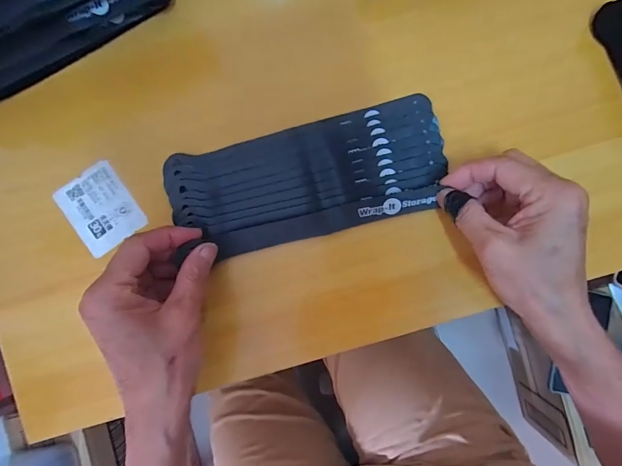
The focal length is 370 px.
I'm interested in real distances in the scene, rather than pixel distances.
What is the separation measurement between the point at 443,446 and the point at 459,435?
0.02m

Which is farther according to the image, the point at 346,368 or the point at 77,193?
the point at 346,368

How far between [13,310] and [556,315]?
38.1 cm

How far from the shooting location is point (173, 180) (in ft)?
0.91

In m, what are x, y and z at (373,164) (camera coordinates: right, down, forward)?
(0.046, -0.049, 0.271)

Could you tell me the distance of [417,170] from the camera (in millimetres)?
269

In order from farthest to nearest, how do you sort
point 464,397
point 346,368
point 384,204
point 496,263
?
point 346,368 → point 464,397 → point 384,204 → point 496,263

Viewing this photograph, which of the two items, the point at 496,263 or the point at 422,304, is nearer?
the point at 496,263

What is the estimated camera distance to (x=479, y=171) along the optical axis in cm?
23.3

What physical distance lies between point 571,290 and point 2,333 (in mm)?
391

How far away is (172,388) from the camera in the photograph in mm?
215

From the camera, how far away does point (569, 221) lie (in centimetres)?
19.9

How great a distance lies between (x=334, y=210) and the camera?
27.6 cm

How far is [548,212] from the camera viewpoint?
0.663ft

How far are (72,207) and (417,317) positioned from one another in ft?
0.89

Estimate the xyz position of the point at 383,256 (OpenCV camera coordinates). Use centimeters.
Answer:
(5.4, 1.7, 27.3)

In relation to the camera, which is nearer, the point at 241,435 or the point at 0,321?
the point at 0,321

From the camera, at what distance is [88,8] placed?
0.27 metres

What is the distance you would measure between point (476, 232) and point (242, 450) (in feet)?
1.21

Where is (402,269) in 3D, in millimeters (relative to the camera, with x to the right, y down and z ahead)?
(68, 27, 272)

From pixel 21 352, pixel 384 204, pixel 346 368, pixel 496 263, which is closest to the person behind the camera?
pixel 496 263

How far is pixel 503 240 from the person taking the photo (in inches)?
8.42

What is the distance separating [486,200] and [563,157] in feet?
0.23
